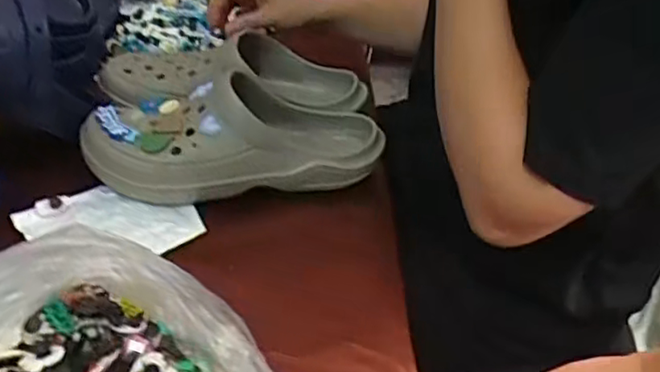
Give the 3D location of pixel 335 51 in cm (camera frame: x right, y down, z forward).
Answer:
(0.8, -19.4, 90.2)

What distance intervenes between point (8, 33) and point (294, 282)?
331mm

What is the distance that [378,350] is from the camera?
19.41 inches

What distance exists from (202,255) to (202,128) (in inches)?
4.76

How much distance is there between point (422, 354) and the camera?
27.16 inches

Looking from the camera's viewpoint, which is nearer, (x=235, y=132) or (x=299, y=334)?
(x=299, y=334)

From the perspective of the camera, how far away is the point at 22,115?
0.599 m

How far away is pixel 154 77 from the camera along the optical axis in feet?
2.275

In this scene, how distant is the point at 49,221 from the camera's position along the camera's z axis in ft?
1.931

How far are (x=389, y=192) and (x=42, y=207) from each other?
35.0 centimetres

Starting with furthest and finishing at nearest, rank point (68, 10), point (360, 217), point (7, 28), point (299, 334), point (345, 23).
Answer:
point (345, 23) > point (68, 10) > point (360, 217) > point (7, 28) > point (299, 334)

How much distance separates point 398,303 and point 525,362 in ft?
0.689

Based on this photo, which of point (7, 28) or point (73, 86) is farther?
point (73, 86)

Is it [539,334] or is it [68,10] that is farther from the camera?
[68,10]

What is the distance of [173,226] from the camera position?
1.931ft

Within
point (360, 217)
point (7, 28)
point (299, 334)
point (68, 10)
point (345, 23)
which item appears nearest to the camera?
point (299, 334)

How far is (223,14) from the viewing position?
826 mm

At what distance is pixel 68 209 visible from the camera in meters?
0.599

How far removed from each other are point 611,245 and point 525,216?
0.212 metres

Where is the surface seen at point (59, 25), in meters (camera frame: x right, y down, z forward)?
(-0.328, -0.195, 0.760)

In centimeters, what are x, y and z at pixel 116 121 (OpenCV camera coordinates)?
(-21.0, -6.3, 61.7)

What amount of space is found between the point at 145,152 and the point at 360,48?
1.312 feet

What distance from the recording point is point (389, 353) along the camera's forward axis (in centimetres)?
49.5
